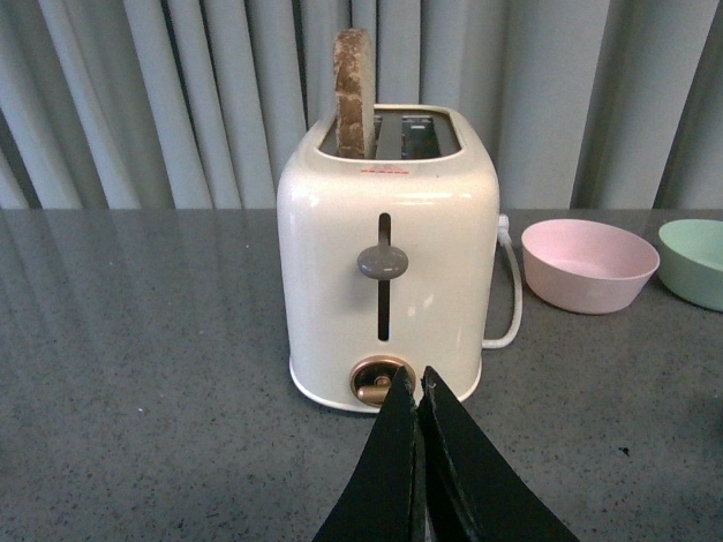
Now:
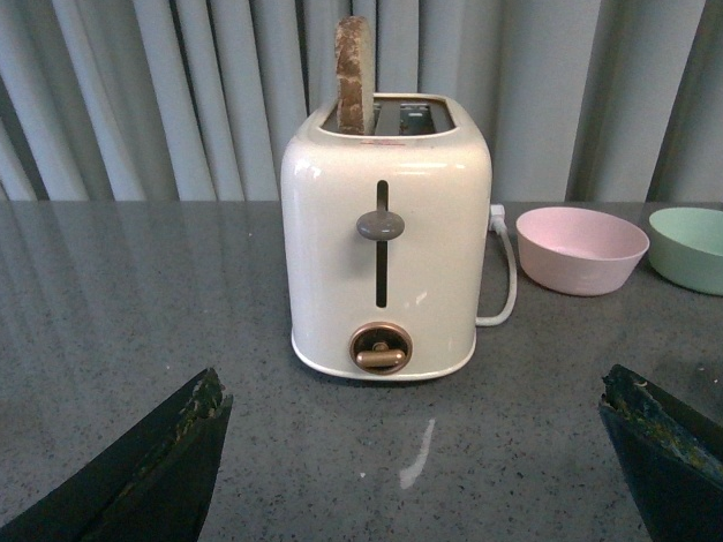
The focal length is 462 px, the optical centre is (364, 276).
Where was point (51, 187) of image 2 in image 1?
[43, 195]
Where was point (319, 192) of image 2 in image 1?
[318, 223]
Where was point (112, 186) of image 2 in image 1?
[105, 193]
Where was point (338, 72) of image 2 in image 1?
[337, 89]
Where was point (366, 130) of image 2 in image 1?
[366, 148]
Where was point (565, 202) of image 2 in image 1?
[571, 210]
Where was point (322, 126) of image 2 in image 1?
[320, 146]
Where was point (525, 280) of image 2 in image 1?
[530, 297]
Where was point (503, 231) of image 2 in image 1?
[507, 243]
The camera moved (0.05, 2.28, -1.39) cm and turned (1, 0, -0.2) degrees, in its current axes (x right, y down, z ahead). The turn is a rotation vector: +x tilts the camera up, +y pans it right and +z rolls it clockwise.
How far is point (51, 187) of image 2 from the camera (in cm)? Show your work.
Same point in image 1: (43, 195)
Lens distortion: small
Without the rotation = (43, 195) rotated by (-1, 0, 0.2) degrees = (44, 202)
Shift in y = 202 - 187 = 15 px
Pixels from centre = 202 - 276 = -74 px
Depth = (focal length · move down - pixels from centre · move ahead) / shift = (462 · 2.28 - (-74) · (-1.39)) / 15 = (1053.36 - 102.86) / 15 = 950.5 / 15 = 63.4 cm
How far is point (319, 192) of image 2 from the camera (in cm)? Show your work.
Same point in image 1: (318, 223)
Lens distortion: small
Without the rotation = (318, 223) rotated by (-1, 0, 0.2) degrees = (318, 231)
Shift in y = 231 - 192 = 39 px
Pixels from centre = 231 - 276 = -45 px
Depth = (focal length · move down - pixels from centre · move ahead) / shift = (462 · 2.28 - (-45) · (-1.39)) / 39 = (1053.36 - 62.55) / 39 = 990.81 / 39 = 25.4 cm
